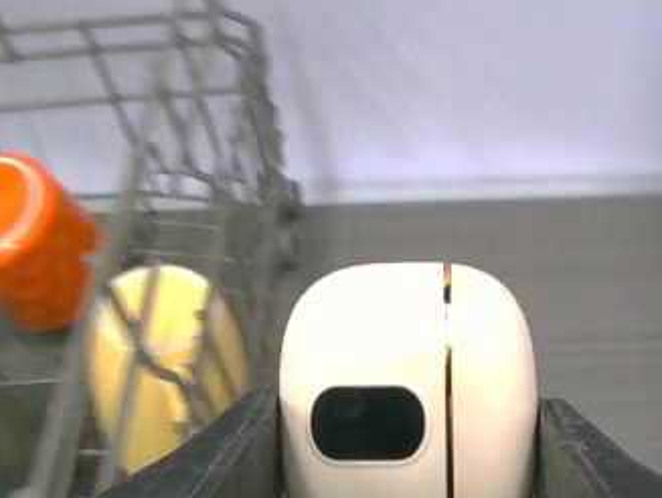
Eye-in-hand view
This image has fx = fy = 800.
- Determine whether point (286, 446) or point (213, 337) is closer to the camera.
- Point (286, 446) is the nearer one.
- Do you think point (100, 446) or point (308, 122) is closer to the camera?
- Point (100, 446) is nearer.
- What's the distance to point (314, 132) from the camera position?
- Looks like 61.5 centimeters.
